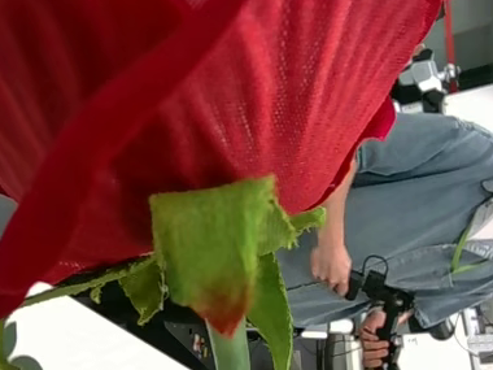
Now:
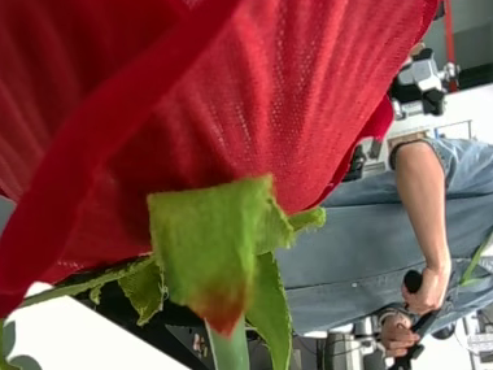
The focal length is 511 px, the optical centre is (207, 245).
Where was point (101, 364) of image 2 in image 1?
[102, 364]
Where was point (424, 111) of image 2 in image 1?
[424, 111]
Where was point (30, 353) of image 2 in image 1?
[31, 354]
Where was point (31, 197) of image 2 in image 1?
on the gripper
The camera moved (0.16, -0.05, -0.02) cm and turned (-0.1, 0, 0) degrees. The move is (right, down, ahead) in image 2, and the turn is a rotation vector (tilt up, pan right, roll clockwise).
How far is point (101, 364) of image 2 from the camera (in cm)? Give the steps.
Match in image 1: (102, 364)
Lens distortion: small
Without the rotation = (102, 364) rotated by (0.1, 0, 0) degrees = (102, 363)
Shift in x = 102 − 101 = 1 px, too small to triangulate
Depth by eye ≈ 73.8 cm
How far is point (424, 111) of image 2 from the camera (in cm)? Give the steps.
Match in image 1: (424, 111)
Lens distortion: small
Without the rotation = (424, 111) rotated by (0.1, 0, 0) degrees = (424, 110)
Shift in y = 110 − 111 = -1 px, too small to triangulate
Depth by eye ≈ 354.5 cm
